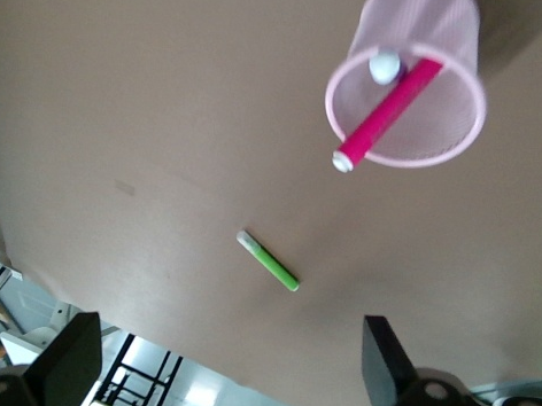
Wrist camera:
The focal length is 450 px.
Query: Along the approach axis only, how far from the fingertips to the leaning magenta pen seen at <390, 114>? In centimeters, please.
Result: 10.5 cm
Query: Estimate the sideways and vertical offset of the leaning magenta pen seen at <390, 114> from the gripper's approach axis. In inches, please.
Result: right by 3.3 in, up by 3.0 in
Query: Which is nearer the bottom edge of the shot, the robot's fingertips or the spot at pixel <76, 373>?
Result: the spot at pixel <76, 373>
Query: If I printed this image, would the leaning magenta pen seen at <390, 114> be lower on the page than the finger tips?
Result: no
